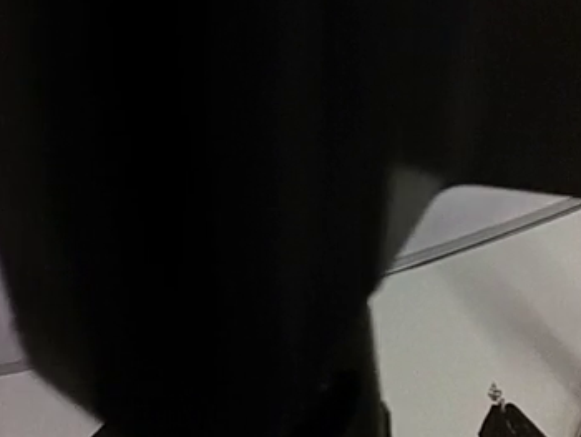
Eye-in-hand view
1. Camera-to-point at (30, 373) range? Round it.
15 inches
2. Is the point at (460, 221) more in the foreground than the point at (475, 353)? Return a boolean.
false
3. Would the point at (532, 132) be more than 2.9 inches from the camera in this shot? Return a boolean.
false
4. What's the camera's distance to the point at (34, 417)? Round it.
13 inches
